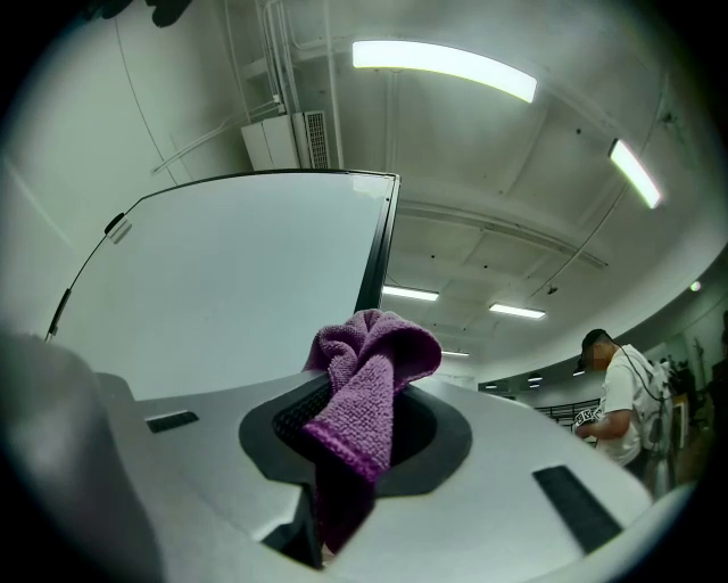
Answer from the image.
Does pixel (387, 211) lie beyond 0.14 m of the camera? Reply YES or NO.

YES

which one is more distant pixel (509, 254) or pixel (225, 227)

pixel (509, 254)

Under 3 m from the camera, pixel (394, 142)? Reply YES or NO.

YES

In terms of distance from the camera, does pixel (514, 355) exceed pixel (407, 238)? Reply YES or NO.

YES

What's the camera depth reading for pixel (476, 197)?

about 1.7 m

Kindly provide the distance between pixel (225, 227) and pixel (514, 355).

about 5.8 m

